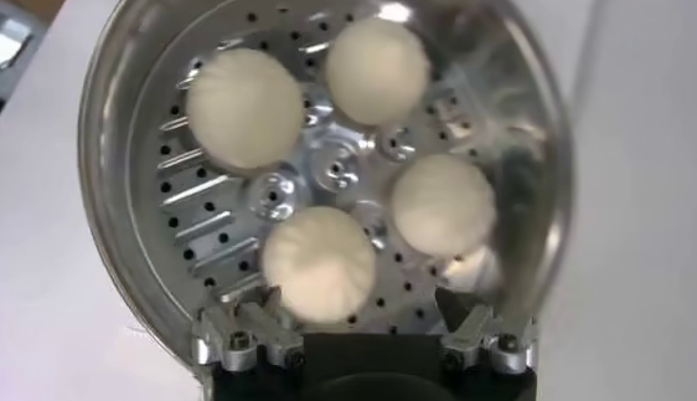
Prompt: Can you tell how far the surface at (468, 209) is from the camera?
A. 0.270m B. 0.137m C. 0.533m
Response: A.

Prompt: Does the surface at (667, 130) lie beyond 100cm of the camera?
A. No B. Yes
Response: A.

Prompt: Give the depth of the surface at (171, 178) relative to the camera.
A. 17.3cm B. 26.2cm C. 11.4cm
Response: B.

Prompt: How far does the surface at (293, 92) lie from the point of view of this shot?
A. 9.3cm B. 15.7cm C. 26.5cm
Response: C.

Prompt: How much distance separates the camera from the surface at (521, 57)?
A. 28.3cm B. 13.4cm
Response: A.

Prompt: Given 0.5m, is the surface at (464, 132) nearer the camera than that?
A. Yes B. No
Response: A.

